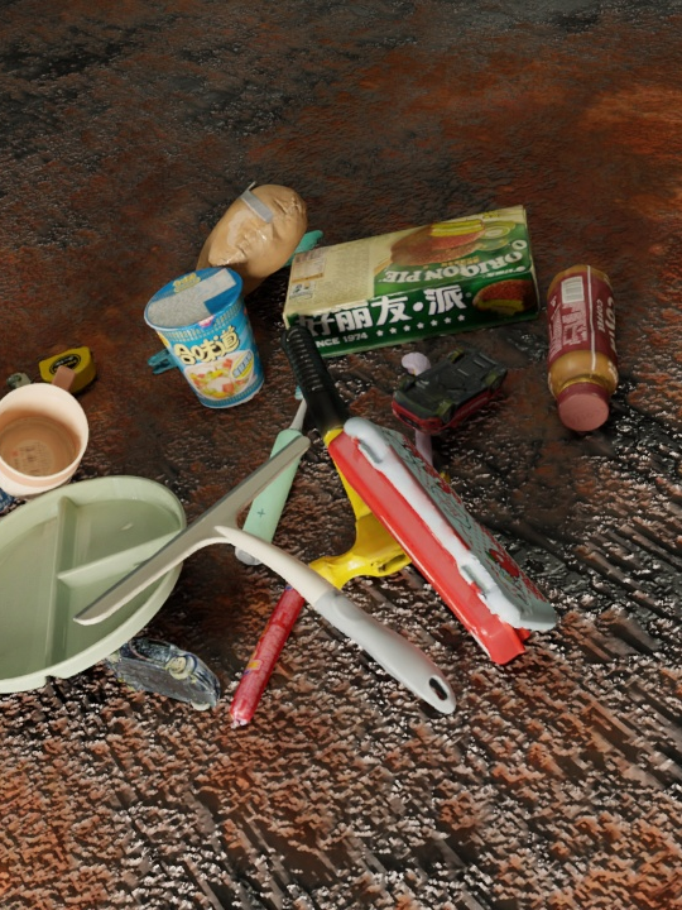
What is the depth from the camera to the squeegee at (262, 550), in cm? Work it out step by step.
Edges: (76, 612), (455, 704)
Physical size parallel to the image plane: about 27.7 cm
Size in pixels = sqrt((455 - 76)^2 + (704 - 612)^2) = 390 px
Focal length: about 1160 px
Distance = focal length * physical size / size in pixels = 1160 * 27.7 / 390 = 82.4 cm
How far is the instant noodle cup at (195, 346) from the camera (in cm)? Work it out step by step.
Edges: (194, 270), (225, 408)
Physical size parallel to the image plane: about 13.5 cm
Size in pixels = sqrt((225 - 194)^2 + (408 - 270)^2) = 141 px
Distance = focal length * physical size / size in pixels = 1160 * 13.5 / 141 = 111.1 cm
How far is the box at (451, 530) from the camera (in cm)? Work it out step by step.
Edges: (345, 421), (526, 638)
Physical size parallel to the image plane: about 19.9 cm
Size in pixels = sqrt((526 - 345)^2 + (638 - 421)^2) = 283 px
Distance = focal length * physical size / size in pixels = 1160 * 19.9 / 283 = 81.6 cm
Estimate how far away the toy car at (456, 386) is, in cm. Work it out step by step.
Edges: (402, 421), (496, 361)
Physical size parallel to the image plane: about 9.3 cm
Size in pixels = sqrt((496 - 402)^2 + (421 - 361)^2) = 112 px
Distance = focal length * physical size / size in pixels = 1160 * 9.3 / 112 = 96.3 cm
